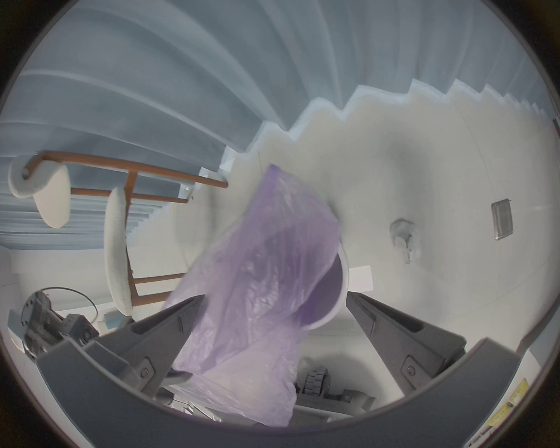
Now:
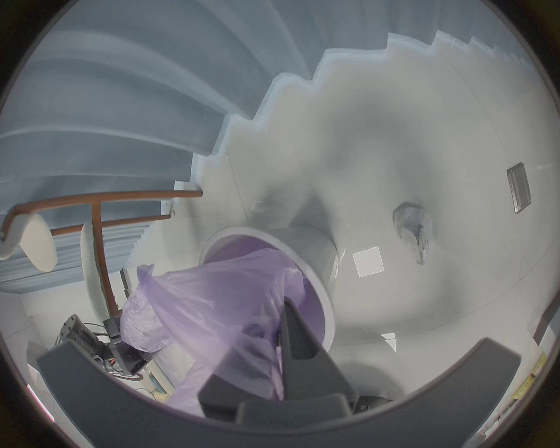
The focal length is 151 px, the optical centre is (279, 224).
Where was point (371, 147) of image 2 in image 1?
[379, 171]
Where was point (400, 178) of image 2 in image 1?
[399, 198]
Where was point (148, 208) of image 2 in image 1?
[167, 189]
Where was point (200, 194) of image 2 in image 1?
[225, 186]
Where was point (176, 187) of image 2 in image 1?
[201, 174]
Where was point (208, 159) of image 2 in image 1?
[239, 156]
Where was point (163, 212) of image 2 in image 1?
[180, 195]
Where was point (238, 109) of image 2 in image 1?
[277, 117]
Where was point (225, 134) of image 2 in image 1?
[259, 138]
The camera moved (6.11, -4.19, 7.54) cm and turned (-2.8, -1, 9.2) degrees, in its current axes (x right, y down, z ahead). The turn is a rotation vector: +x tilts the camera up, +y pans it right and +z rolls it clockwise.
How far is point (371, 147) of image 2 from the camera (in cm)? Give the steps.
Match in image 1: (379, 171)
Lens distortion: too large to triangulate
Depth by eye ≈ 28.8 cm
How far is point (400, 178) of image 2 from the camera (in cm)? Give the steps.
Match in image 1: (399, 198)
Lens distortion: too large to triangulate
Depth by eye ≈ 27.0 cm
